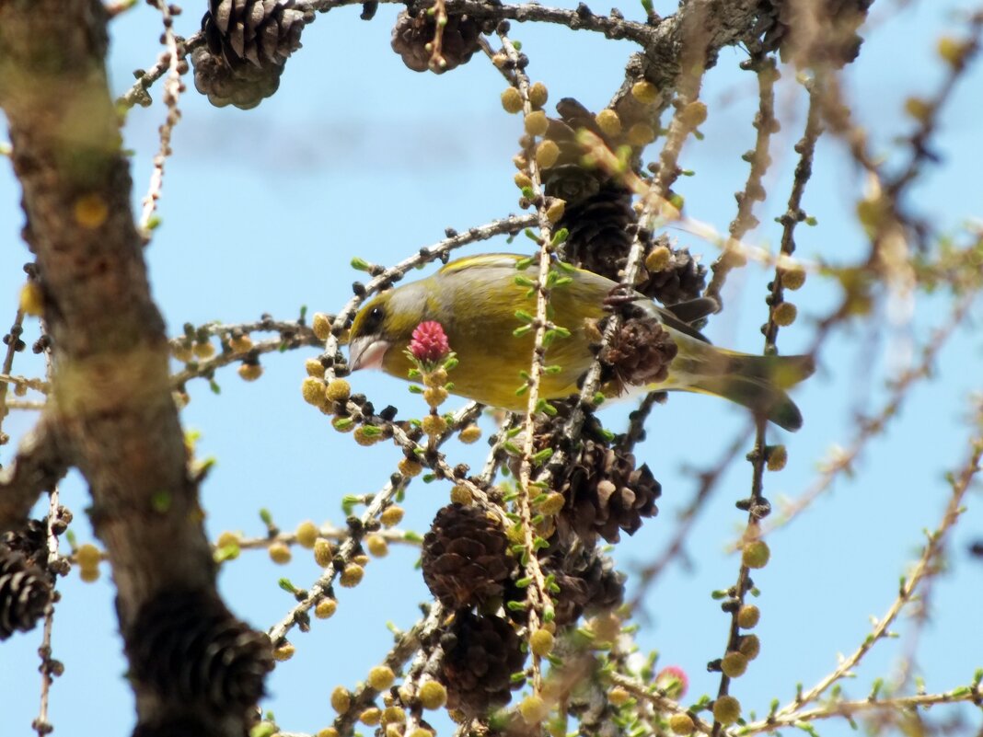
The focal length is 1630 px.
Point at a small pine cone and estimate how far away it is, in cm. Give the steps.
Position in the image: (199, 650)
Endpoints: (133, 623), (263, 678)
Apparent size = sqrt((263 - 133)**2 + (678 - 623)**2) = 141 px
Actual size ~ 3.0 cm
Distance from the camera = focal length * actual size / apparent size = 1630 * 3.0 / 141 = 34.7 cm
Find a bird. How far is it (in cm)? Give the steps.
Position in the image: (573, 308)
Endpoints: (361, 308), (805, 375)
Apparent size = sqrt((805 - 361)**2 + (375 - 308)**2) = 449 px
Actual size ~ 15.1 cm
Distance from the camera = focal length * actual size / apparent size = 1630 * 15.1 / 449 = 54.8 cm
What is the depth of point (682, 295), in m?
0.505
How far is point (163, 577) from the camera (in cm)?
35.3
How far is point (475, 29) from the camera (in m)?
0.487
